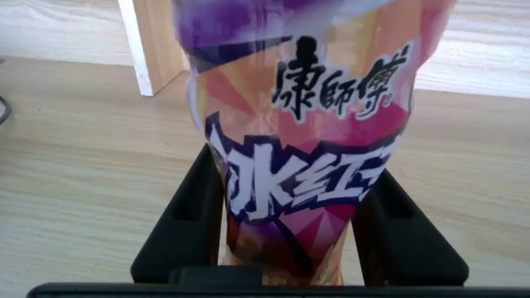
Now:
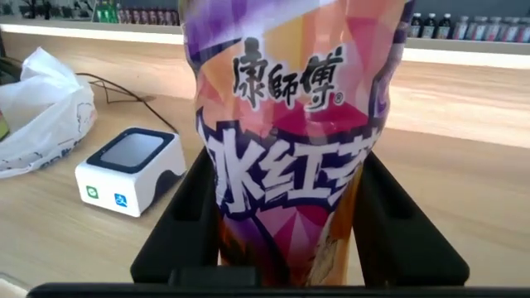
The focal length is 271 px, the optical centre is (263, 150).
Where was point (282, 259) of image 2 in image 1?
on the gripper
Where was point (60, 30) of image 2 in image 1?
out of view
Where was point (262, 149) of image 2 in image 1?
moved
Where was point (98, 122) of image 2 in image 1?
out of view
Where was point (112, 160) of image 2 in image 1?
out of view
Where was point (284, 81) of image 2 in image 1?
moved
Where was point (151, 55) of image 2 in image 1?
out of view
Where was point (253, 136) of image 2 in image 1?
moved
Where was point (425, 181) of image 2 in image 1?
[404, 156]
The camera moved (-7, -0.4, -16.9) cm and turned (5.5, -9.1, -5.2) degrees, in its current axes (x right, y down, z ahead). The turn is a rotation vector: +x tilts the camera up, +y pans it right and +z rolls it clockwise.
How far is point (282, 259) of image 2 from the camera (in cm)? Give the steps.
Match in image 1: it moves with the camera, so can't triangulate
Depth by eye ≈ 8.7 cm
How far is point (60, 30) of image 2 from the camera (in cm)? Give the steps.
Match in image 1: out of view, so can't triangulate
Depth by eye ≈ 63.8 cm
